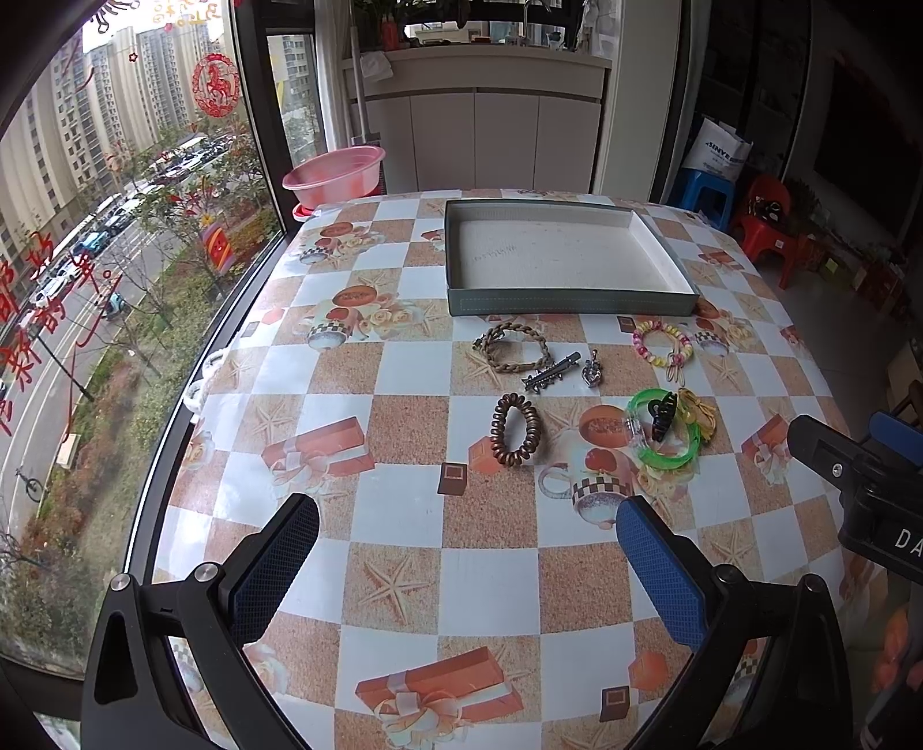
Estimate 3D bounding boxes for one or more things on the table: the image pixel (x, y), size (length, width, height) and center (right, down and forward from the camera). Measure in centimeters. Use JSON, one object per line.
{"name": "brown braided bracelet", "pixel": [503, 457], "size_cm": [5.7, 3.6, 1.9], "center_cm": [4.1, 4.2, 27.0]}

